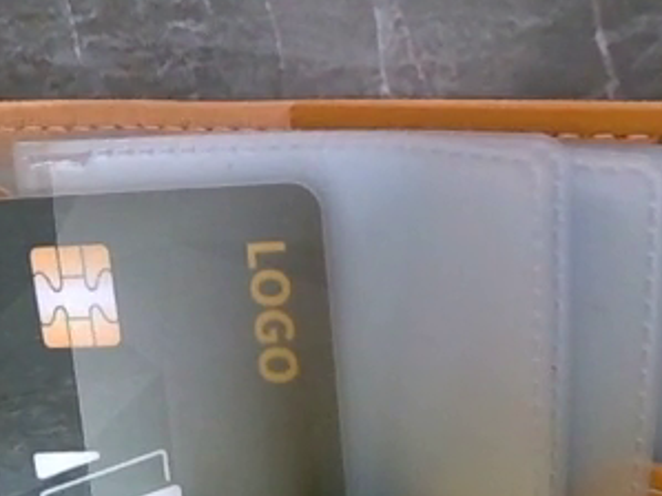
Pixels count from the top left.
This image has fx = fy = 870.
Quick check: how far is the point at (621, 415) from the dark grey credit card seen at (136, 357)? In inches, please. Answer in JSON.
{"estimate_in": 1.9}

How far into the scene is the dark grey credit card seen at (136, 357), counting from the camera? In inches, please. Answer in JSON.
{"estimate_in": 3.7}

Estimate the camera's range to the point at (532, 282). In inches, please. Answer in JSON.
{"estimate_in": 3.0}

how far is the point at (470, 412) from the point at (530, 257) in real life
In inches, please. Answer in JSON.
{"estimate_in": 0.6}

From the camera, how far is the point at (470, 412)? In inches, please. Answer in JSON.
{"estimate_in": 3.2}

How far back from the lens is the point at (448, 295)? In inches, please. Answer in JSON.
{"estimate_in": 3.2}

Determine whether the point at (80, 257) is positioned at a distance of less than 2in from the camera. Answer in JSON.
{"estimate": false}

What's the camera depth reading for the point at (621, 415)? In inches, please. Answer in JSON.
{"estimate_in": 3.1}

